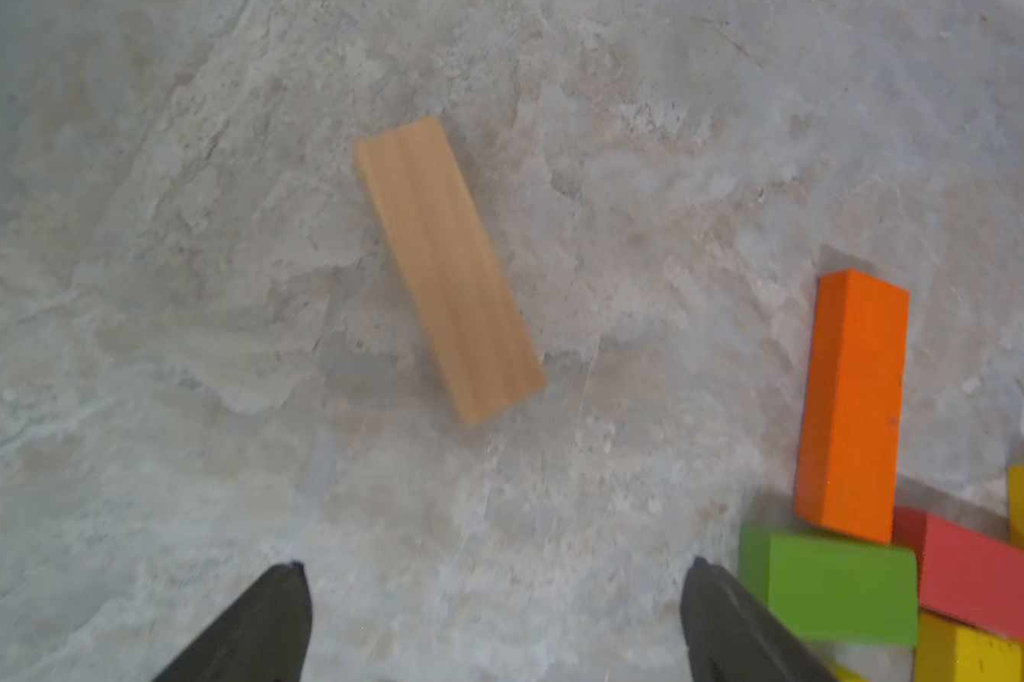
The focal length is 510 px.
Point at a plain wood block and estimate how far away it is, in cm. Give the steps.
Pixel: (491, 368)
Opposite edges: (392, 130), (506, 407)
Apparent size = √((506 - 392)² + (407 - 130)²) = 300 px
Actual size ≈ 8.5 cm
Distance from the camera = focal length × actual size / apparent size = 510 × 8.5 / 300 = 14.4 cm
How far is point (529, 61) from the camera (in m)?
0.181
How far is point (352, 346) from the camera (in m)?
0.154
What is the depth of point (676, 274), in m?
0.181
